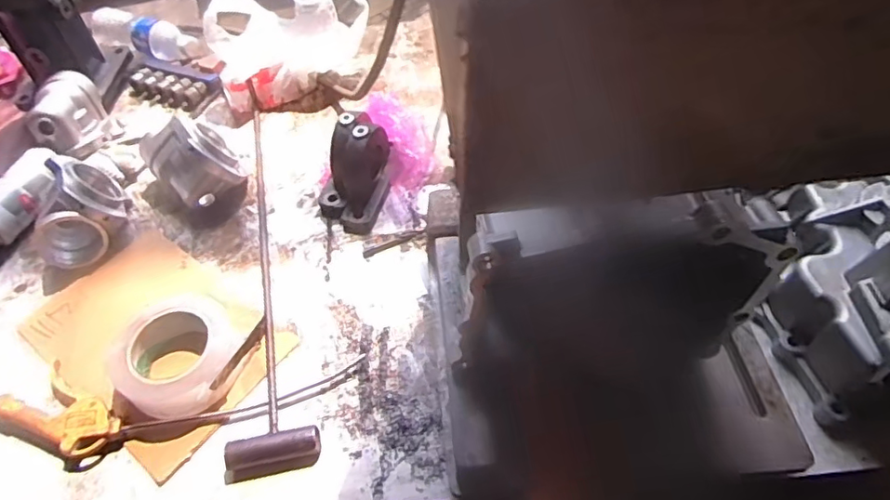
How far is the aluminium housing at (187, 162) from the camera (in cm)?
73.4
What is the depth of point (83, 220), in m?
0.651
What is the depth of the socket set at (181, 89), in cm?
91.2
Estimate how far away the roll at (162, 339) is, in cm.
56.8
